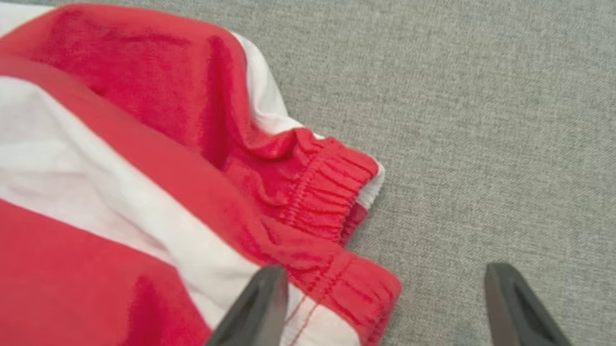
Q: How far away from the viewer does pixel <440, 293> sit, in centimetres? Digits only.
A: 16.0
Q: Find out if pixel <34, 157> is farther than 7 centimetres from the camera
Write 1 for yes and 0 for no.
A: 1
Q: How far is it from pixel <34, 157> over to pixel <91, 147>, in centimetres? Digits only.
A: 2.7
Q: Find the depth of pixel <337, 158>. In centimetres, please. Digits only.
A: 15.0
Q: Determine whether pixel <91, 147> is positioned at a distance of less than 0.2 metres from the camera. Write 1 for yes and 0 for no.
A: 1
